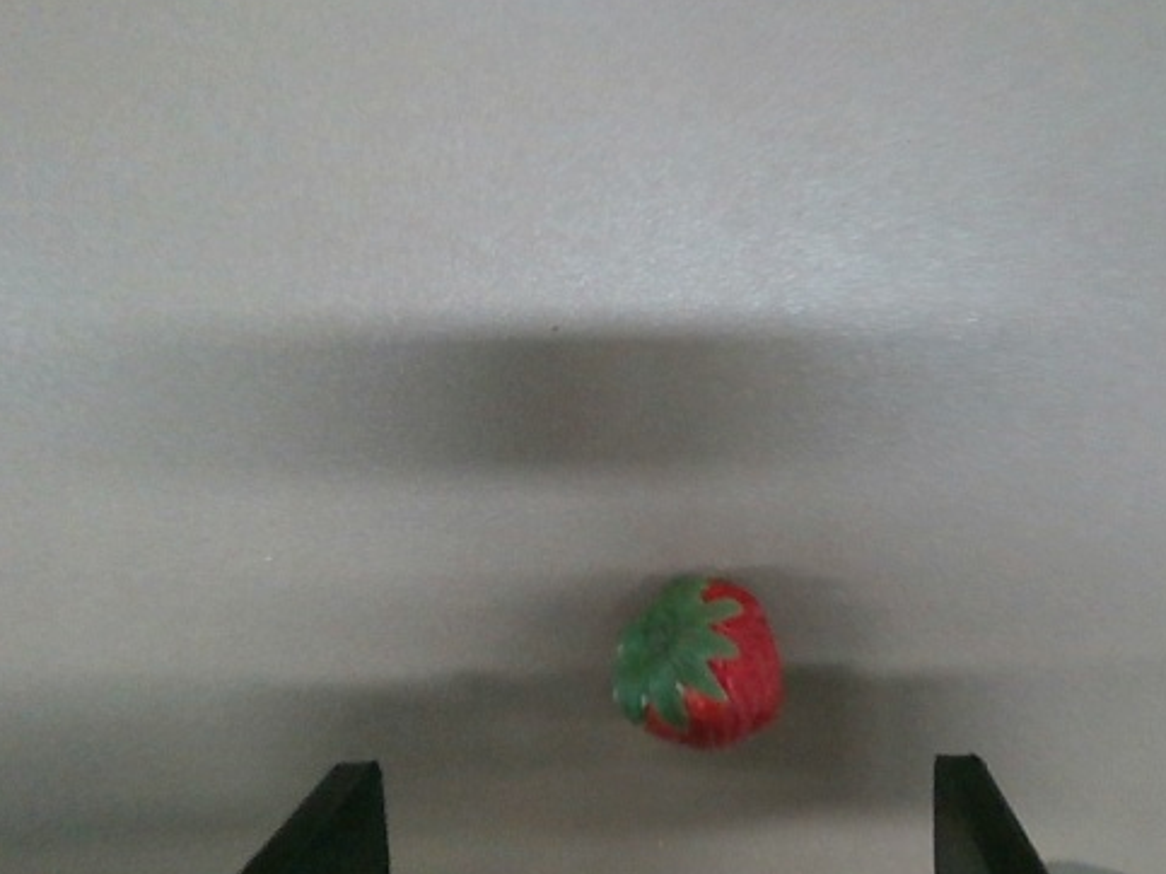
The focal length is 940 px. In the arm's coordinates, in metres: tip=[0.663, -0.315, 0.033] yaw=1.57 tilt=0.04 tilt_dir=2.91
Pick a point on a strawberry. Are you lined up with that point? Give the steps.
Strawberry: at (698, 667)
Going straight down, the gripper lands at: (665, 743)
Offset right in the picture ≈ 0.007 m
Offset up in the picture ≈ 0.015 m
Picture right, in the arm's axes = (cos(yaw), sin(yaw)) = (cos(1.57), sin(1.57)) = (0.001, 1.000)
Picture up, in the arm's axes = (-sin(yaw), cos(yaw)) = (-1.000, 0.001)
Move = offset right × picture right + offset up × picture up = 0.007 × (0.001, 1.000) + 0.015 × (-1.000, 0.001) = (-0.015, 0.007) m
Goal = tip + move = (0.663, -0.315) + (-0.015, 0.007) = (0.648, -0.308) m
Length of the move = √((-0.015)² + 0.007²) = 0.017 m
Lined up (within 0.02 m)? 0.017 < 0.02, so yes
